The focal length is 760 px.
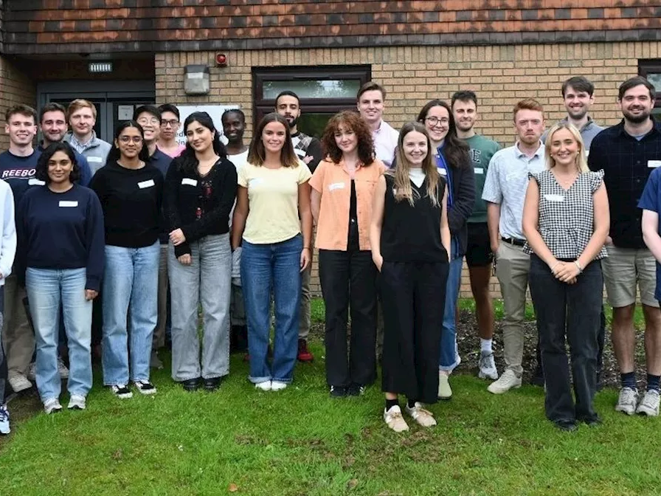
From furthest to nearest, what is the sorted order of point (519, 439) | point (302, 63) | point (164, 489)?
point (302, 63) → point (519, 439) → point (164, 489)

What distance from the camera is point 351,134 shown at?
5.05 m

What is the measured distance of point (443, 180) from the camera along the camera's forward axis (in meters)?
4.94

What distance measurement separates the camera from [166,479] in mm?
4025

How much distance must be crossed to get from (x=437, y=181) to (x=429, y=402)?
4.58 feet

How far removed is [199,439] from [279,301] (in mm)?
1249

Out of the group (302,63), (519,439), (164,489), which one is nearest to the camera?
(164,489)

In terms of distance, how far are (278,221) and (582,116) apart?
2.39 m

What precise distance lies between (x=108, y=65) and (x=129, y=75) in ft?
1.14

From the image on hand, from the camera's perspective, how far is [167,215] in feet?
17.4

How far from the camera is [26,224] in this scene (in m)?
4.94

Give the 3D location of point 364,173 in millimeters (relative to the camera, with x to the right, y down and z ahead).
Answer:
(230, -506, 5129)

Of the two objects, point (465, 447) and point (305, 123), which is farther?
point (305, 123)

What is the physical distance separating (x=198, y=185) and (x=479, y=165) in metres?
2.11

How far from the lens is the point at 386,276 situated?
4772mm

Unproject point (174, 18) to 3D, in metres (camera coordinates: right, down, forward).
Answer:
(-1.84, -2.72, 8.85)

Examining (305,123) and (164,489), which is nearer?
(164,489)

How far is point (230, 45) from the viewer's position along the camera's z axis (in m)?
8.82

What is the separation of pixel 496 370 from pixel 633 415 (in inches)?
46.9

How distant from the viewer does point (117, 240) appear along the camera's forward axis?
5267 mm

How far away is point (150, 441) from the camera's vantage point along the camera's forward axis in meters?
4.54

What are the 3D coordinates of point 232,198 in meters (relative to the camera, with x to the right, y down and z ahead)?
(-0.69, -0.35, 5.33)

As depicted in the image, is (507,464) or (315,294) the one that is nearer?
(507,464)
